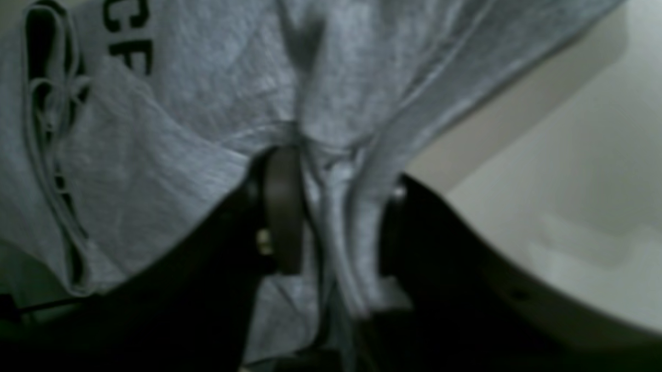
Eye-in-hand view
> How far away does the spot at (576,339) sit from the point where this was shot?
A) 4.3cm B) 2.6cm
A
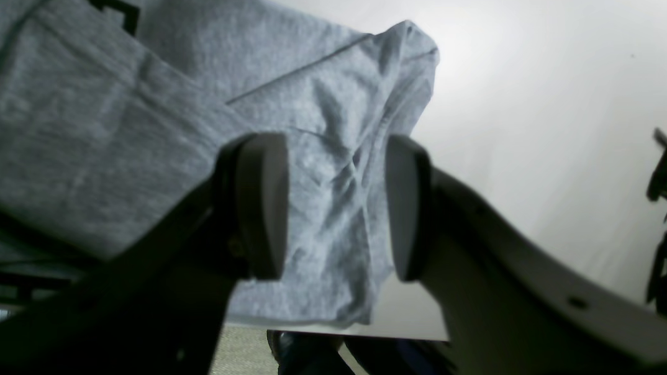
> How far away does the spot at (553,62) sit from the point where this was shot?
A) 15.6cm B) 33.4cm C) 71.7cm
B
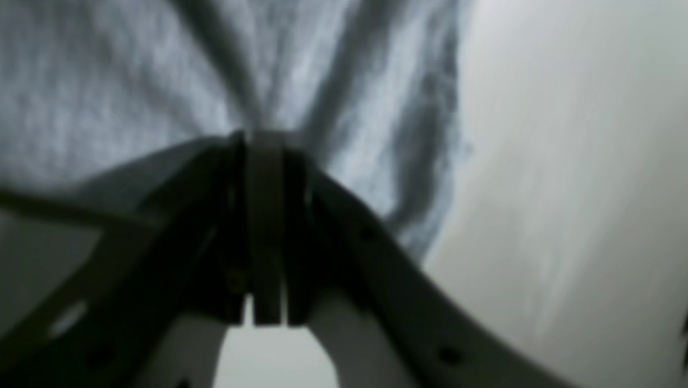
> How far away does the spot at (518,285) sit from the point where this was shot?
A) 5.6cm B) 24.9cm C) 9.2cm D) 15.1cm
B
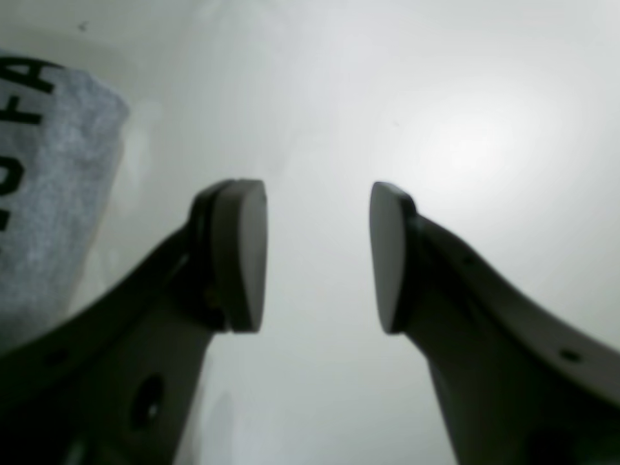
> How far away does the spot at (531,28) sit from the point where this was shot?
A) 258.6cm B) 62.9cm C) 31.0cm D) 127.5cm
C
